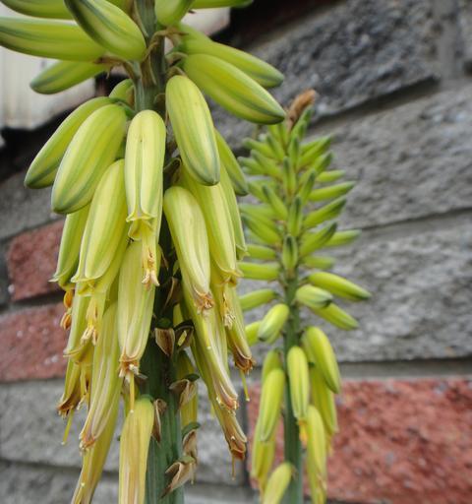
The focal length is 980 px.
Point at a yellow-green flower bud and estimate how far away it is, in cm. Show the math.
Location: (133, 313)
Edge pixels: (131, 400), (135, 242)
Span in pixels = √((135 - 131)² + (400 - 242)²) = 158 px
Physical span ≈ 2.8 cm
Distance = focal length · physical span / span in pixels = 980 · 2.8 / 158 = 17.4 cm
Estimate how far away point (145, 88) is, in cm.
19.0
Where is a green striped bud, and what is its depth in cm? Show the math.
Location: (102, 381)
Edge pixels: (92, 444), (115, 303)
Span in pixels = √((115 - 92)² + (444 - 303)²) = 143 px
Physical span ≈ 2.6 cm
Distance = focal length · physical span / span in pixels = 980 · 2.6 / 143 = 17.8 cm
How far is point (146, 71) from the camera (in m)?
0.188
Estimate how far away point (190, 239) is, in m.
0.176
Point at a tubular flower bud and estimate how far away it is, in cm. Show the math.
Location: (145, 183)
Edge pixels: (145, 110), (147, 283)
Span in pixels = √((147 - 145)² + (283 - 110)²) = 173 px
Physical span ≈ 3.1 cm
Distance = focal length · physical span / span in pixels = 980 · 3.1 / 173 = 17.6 cm
